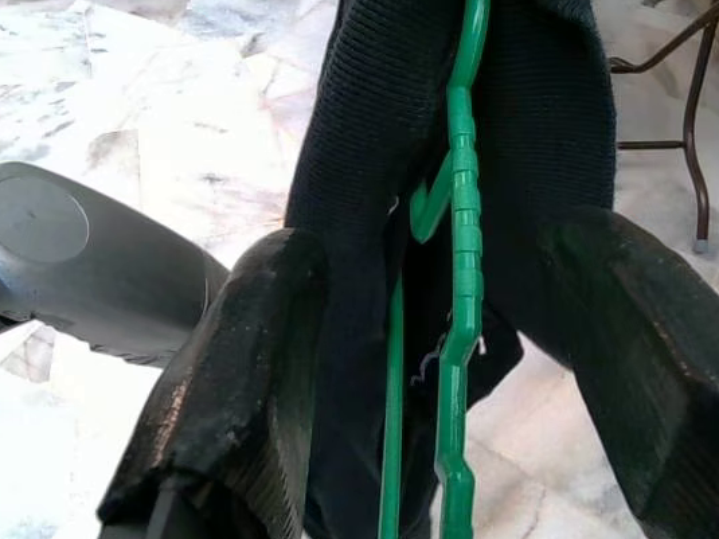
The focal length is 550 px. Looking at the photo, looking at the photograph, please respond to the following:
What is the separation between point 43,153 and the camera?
1234 millimetres

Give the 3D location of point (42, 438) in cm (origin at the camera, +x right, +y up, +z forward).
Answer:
(-51.5, -27.6, 89.0)

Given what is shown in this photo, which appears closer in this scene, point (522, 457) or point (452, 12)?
point (452, 12)

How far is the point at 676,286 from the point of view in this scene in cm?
6.5

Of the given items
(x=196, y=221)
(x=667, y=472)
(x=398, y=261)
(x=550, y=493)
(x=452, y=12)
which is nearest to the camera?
(x=667, y=472)

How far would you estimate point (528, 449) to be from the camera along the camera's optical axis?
84.4cm

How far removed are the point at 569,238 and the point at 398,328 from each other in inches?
3.19

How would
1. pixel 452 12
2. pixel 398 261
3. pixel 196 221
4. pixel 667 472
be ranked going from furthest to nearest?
pixel 196 221, pixel 398 261, pixel 452 12, pixel 667 472

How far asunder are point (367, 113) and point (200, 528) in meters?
0.085

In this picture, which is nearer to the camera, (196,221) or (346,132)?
(346,132)

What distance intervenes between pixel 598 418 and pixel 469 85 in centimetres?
7.1

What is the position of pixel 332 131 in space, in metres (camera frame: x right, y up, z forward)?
(-0.006, 0.031, 0.120)

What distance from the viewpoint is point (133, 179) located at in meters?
1.191

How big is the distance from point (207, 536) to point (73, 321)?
10.95 inches

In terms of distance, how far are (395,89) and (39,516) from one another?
966mm

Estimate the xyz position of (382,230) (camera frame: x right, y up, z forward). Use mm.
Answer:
(6, 10, 137)

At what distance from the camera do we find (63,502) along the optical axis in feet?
2.761

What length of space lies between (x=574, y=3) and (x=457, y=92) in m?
0.026

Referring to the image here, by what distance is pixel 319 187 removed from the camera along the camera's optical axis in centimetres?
13.0

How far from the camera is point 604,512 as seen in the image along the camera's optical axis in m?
0.798

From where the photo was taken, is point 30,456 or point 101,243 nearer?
point 101,243

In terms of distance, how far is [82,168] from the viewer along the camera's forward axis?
120.9 centimetres

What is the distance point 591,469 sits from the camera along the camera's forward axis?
0.828m
